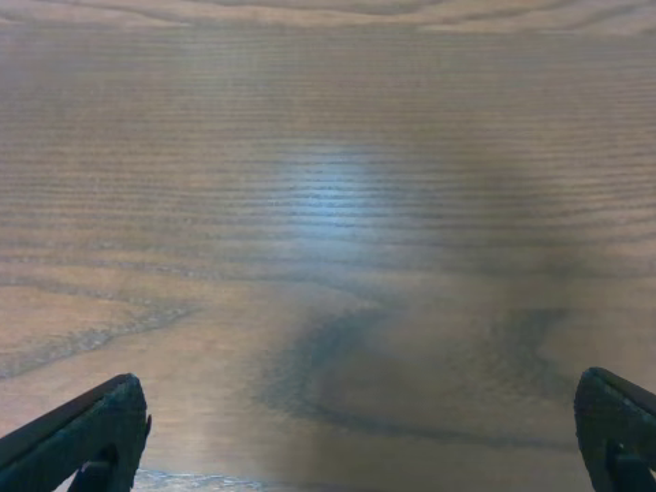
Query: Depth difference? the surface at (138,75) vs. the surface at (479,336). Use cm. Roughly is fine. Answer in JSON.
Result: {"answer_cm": 7}
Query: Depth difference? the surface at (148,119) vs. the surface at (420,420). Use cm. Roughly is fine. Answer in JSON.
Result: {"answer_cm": 7}
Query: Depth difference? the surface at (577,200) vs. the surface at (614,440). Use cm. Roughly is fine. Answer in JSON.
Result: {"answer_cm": 14}
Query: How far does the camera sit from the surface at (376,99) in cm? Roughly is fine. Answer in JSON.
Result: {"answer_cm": 24}
